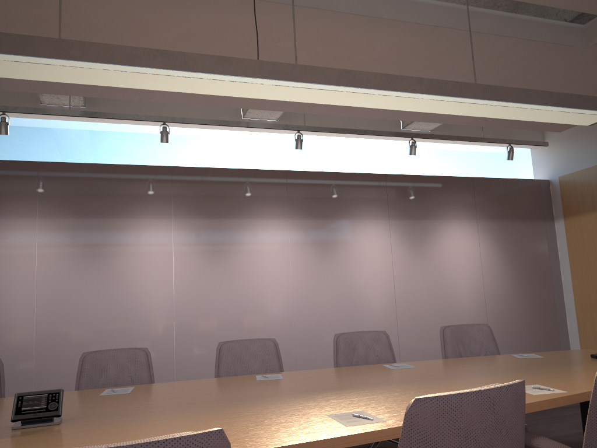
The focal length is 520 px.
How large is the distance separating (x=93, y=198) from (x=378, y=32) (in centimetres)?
418

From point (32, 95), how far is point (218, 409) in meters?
5.39

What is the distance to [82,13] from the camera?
3.27 meters

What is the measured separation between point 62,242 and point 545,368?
5.29 metres

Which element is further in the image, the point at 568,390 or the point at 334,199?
the point at 334,199

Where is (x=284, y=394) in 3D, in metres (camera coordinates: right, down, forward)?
(-0.07, 0.89, 2.71)

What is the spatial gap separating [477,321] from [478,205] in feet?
5.90

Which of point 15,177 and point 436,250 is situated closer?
point 15,177

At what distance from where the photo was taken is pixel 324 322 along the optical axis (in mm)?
7037

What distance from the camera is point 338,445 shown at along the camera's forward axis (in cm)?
182

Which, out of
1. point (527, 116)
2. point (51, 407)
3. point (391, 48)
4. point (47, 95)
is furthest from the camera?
point (47, 95)

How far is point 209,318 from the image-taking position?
6548 mm

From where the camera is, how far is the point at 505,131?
28.2 ft

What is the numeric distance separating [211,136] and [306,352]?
10.7 ft

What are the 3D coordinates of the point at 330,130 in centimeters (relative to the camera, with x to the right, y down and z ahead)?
(38, -109, 607)

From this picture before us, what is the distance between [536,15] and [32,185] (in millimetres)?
5920

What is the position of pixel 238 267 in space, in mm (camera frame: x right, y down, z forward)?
(-783, 569, 6771)

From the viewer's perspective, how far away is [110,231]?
6.32 m

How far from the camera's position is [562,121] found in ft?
12.1

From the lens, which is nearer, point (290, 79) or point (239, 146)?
point (290, 79)

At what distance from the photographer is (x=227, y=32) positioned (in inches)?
141

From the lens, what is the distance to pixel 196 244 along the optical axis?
21.8 ft

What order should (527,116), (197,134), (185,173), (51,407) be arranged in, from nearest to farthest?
(51,407)
(527,116)
(185,173)
(197,134)
